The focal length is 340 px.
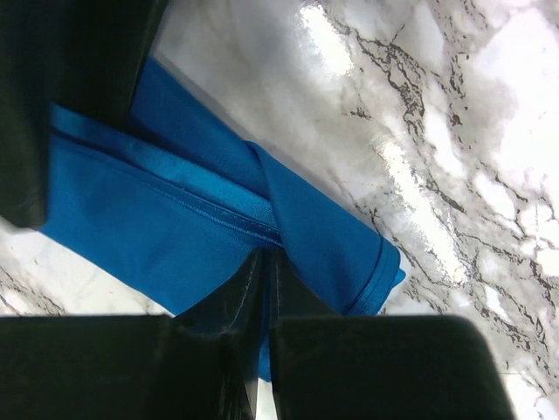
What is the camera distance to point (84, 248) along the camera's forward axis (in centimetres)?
16.6

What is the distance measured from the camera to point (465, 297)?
15.1cm

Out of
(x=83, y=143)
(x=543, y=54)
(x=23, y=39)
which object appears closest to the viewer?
(x=23, y=39)

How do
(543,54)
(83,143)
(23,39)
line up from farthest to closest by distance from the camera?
(83,143), (543,54), (23,39)

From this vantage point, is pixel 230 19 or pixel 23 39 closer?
pixel 23 39

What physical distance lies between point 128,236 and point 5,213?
5.6 cm

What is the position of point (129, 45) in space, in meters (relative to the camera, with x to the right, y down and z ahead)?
(-0.054, -0.059, 0.121)

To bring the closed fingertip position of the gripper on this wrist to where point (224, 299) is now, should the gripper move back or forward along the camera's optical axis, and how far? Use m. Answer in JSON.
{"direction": "back", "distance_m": 0.059}

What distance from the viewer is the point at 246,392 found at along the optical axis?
87 mm

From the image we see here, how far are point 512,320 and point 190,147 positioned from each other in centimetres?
16.0

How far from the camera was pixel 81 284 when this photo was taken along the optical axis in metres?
0.177

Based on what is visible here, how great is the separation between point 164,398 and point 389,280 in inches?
4.62

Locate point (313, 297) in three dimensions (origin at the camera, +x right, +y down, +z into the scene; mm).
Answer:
(8, 23, 92)

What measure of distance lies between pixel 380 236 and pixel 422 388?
11.6cm

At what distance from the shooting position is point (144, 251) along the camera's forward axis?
16.1cm

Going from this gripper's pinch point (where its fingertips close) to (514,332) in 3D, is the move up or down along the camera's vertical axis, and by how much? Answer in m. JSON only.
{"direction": "down", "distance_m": 0.034}

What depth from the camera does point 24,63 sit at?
68 millimetres

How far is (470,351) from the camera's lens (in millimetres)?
32

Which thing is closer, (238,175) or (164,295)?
(238,175)

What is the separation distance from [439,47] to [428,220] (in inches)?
2.62

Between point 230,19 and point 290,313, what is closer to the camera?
point 290,313

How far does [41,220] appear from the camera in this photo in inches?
4.32

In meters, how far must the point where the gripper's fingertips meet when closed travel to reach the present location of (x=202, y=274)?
0.034

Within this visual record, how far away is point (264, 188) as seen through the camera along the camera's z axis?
142 millimetres

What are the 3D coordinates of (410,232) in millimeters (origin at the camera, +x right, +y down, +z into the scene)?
(54, 9, 145)

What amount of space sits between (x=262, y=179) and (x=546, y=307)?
0.134m

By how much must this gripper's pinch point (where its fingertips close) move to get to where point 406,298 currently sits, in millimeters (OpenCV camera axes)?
(62, 20, 5)
